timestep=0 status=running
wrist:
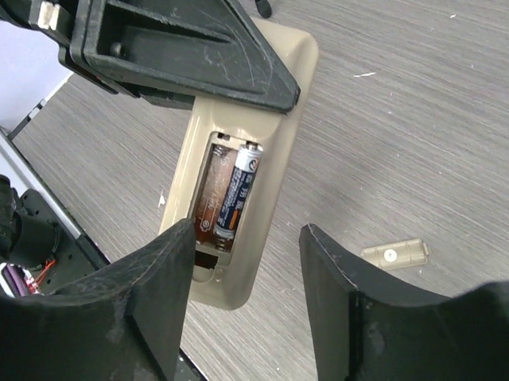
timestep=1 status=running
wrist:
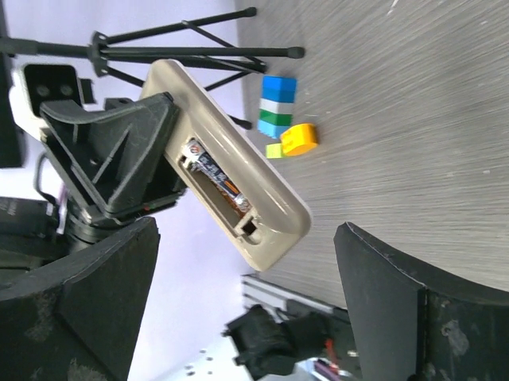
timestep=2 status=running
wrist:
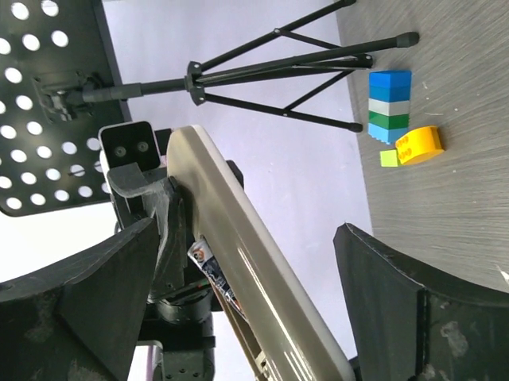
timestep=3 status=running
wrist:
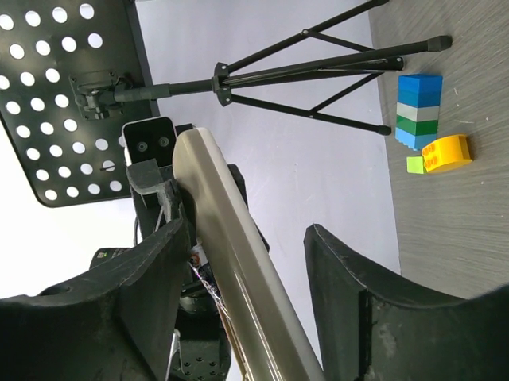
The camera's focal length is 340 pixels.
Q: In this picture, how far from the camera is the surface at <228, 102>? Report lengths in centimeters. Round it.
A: 56
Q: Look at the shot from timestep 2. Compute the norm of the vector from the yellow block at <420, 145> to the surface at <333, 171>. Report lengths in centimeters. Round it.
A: 33
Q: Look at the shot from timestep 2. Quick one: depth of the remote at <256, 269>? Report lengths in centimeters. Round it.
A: 12
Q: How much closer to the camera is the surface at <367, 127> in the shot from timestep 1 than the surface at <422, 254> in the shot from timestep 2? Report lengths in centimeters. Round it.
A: 7
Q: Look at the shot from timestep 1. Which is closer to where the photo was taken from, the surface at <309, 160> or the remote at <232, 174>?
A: remote at <232, 174>
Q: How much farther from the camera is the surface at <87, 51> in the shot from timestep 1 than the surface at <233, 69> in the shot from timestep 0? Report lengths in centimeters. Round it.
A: 38
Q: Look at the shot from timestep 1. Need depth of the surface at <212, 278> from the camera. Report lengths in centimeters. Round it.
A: 80
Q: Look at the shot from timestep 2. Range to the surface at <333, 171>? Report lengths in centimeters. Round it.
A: 74
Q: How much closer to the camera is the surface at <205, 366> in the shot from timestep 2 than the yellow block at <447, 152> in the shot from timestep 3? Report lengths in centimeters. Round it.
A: 10
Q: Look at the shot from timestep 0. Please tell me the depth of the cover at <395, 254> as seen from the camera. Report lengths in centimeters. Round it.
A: 33
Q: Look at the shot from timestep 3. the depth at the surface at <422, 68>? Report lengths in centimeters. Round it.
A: 50
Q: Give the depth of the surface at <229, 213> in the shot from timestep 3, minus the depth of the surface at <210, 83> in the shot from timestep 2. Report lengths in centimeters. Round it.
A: -40
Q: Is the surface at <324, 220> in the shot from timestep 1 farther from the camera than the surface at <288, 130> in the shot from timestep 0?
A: yes
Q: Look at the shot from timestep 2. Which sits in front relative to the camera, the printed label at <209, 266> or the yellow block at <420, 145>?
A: printed label
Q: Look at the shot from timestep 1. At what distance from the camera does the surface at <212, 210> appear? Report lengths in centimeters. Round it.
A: 19
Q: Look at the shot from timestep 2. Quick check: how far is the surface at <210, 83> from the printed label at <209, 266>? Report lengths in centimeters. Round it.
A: 45
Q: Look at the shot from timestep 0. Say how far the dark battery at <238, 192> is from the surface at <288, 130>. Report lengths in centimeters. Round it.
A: 4
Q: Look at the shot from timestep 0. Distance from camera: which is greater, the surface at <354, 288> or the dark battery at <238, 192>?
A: dark battery at <238, 192>
